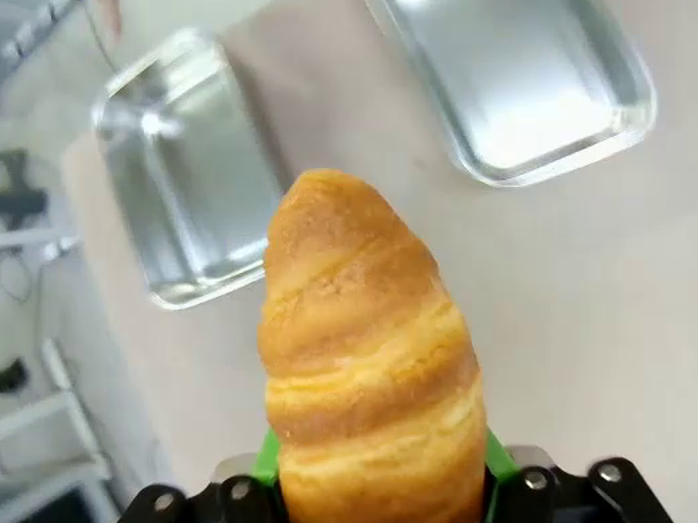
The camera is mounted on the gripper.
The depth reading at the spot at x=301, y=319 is 9.8 centimetres.
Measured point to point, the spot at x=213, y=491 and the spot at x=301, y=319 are 4.7 centimetres apart.
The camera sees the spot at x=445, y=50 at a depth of 31.3 centimetres.
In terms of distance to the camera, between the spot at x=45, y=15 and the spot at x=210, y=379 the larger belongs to the spot at x=45, y=15.
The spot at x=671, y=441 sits 29.3 centimetres from the camera.
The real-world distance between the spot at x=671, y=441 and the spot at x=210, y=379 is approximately 38.0 centimetres.
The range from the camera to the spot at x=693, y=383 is 28.6 centimetres.
